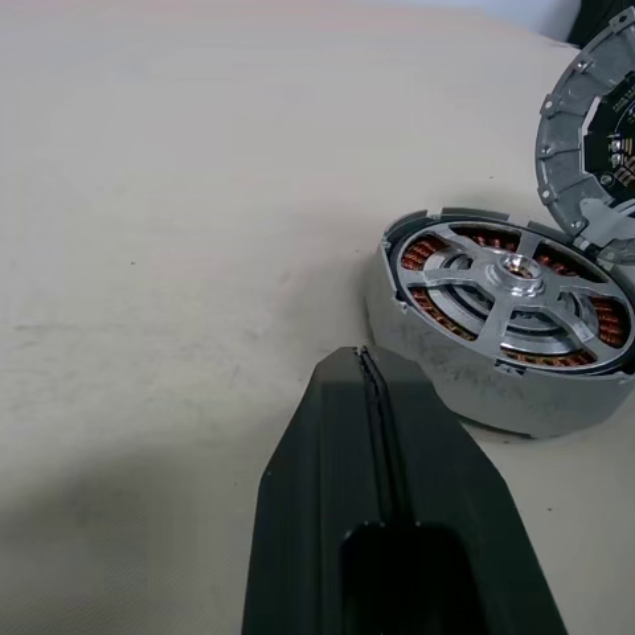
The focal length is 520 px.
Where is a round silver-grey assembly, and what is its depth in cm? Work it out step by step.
Position in the image: (532, 340)
Endpoints: (384, 237), (620, 400)
Apparent size = √((620 − 384)² + (400 − 237)²) = 287 px
Actual size ≈ 9.1 cm
Distance = focal length × actual size ÷ apparent size = 520 × 9.1 ÷ 287 = 16.5 cm
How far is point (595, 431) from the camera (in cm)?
16.6
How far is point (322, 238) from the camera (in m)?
0.23
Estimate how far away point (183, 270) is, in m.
0.20
